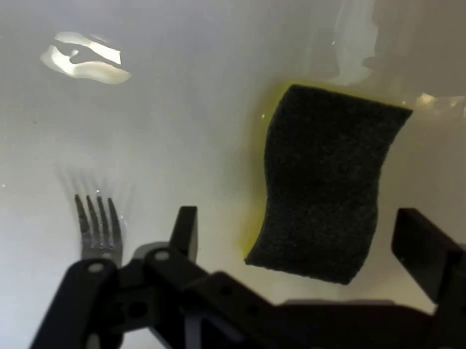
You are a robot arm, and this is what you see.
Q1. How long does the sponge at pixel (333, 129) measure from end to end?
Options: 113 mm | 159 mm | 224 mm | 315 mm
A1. 113 mm

